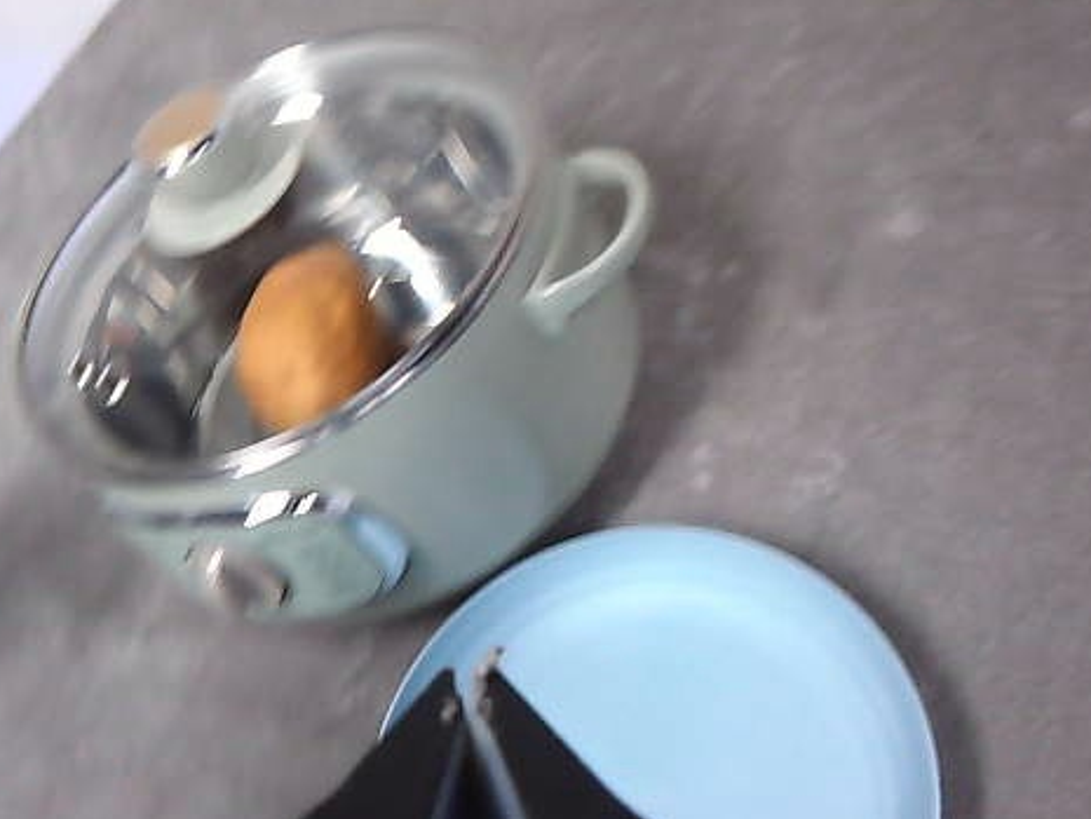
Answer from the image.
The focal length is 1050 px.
(1) Pushing the potato at (313, 341) from its left side in the image, would it travel toward the edge or the middle of the photo?
Solution: The middle.
(2) Sliding the round knob at (245, 583) straight sideways out of the frame, which way is the shorter trip, right or left?
Solution: Left.
(3) To move the potato at (313, 341) closer to the middle of the picture, which way would it have to go, right or left?
Solution: Right.
(4) Ignoring the half of the frame that the round knob at (245, 583) is in, which half remains to look at, left or right?
Solution: Right.
(5) Trimming the picture strip by strip from its top, does the lid at (385, 144) survive longer than the potato at (313, 341)?
Solution: No.
